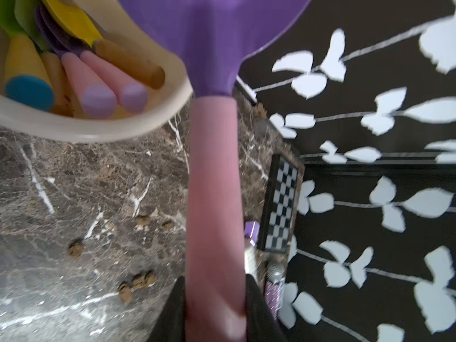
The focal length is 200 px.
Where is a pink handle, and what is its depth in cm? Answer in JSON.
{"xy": [216, 323], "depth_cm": 6.6}
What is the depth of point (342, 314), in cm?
63.7
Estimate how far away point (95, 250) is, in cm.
29.7
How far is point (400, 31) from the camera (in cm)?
33.1
